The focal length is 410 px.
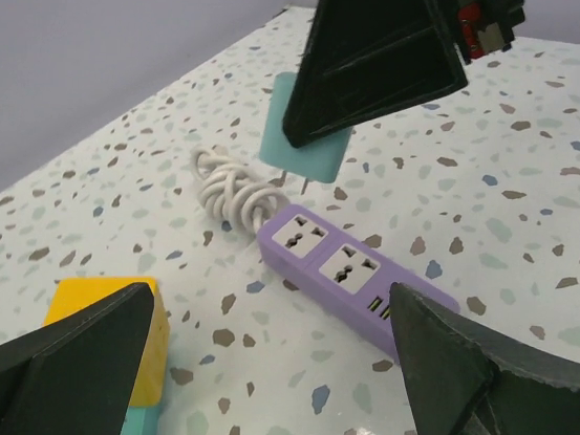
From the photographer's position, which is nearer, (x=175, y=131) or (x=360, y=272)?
(x=360, y=272)

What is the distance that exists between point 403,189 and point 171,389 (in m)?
0.266

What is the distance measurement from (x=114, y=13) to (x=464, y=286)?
564mm

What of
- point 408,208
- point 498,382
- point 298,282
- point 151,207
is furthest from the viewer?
point 151,207

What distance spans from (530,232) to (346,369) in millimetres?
192

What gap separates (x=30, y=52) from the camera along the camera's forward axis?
505 millimetres

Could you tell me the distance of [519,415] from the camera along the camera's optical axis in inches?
2.56

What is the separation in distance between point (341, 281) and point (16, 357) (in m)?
0.233

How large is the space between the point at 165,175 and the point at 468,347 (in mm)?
431

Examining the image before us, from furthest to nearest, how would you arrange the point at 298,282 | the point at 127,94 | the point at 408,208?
the point at 127,94
the point at 408,208
the point at 298,282

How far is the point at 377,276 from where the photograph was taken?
0.290 meters

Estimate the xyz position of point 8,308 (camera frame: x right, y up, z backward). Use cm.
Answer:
(-25.6, -8.3, -36.9)

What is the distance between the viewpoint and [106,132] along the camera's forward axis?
0.558 metres

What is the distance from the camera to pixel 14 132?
0.524 m

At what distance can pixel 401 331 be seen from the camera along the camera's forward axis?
0.434 feet

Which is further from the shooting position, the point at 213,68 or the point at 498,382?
the point at 213,68

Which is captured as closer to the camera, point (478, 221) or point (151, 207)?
point (478, 221)

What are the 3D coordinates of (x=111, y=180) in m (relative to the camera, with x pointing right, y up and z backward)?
(-0.209, 0.043, -0.480)

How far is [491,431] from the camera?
74 mm

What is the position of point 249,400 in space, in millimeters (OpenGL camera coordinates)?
(-28, -125, -276)

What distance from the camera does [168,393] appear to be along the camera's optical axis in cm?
28.9

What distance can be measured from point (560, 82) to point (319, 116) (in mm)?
438

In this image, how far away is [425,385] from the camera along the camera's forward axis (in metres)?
0.109
